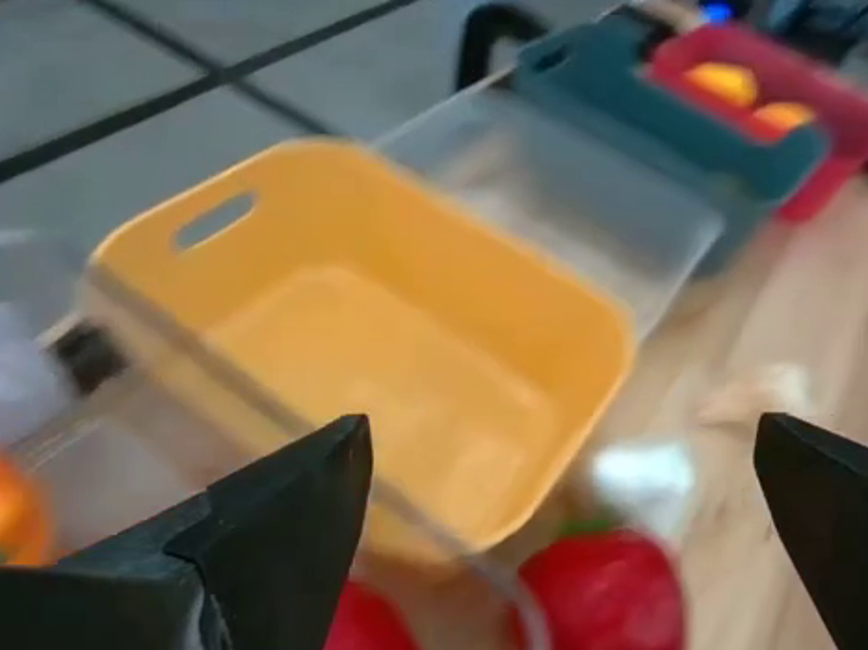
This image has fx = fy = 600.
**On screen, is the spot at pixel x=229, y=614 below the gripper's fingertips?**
yes

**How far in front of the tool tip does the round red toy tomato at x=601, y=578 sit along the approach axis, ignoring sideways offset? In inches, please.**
3.0

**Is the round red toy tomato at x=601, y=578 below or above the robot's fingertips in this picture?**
below

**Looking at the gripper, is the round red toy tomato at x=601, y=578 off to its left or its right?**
right

